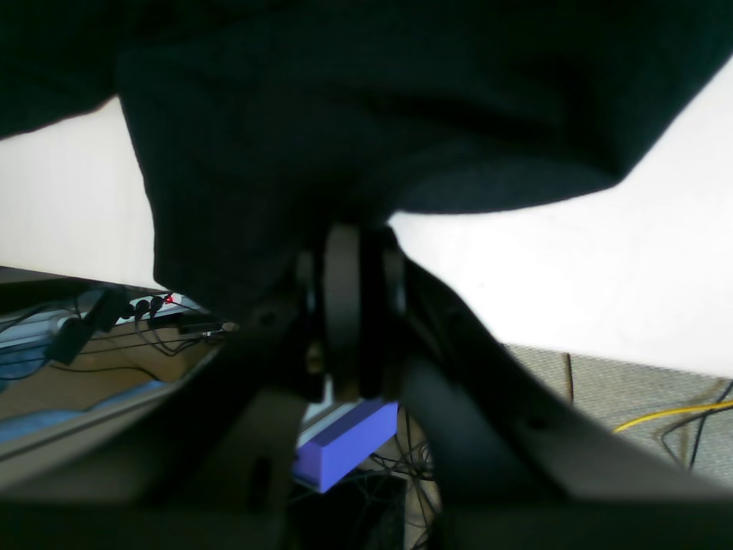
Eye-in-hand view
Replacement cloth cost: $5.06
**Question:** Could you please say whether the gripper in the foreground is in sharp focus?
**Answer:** No, it looks blurry.

**Question:** Note to self: check how much farther the spot at pixel 22,445 is from the camera than the spot at pixel 720,308.
**Answer:** 3.3 in

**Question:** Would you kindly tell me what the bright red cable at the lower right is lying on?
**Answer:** That cable is actually yellow; it's over a greyish floor.

**Question:** Tell me the distance from the camera to the spot at pixel 56,359.
**Answer:** 37.8 in

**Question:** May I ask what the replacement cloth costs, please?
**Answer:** $5.06

**Question:** Is the purple block @ 346,447 nearer the camera than the spot at pixel 376,467 is? (yes/no)
**Answer:** yes

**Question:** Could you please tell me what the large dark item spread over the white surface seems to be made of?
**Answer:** It seems to be fabric.

**Question:** What's the camera depth reading for the spot at pixel 630,396?
**Answer:** 31.6 in

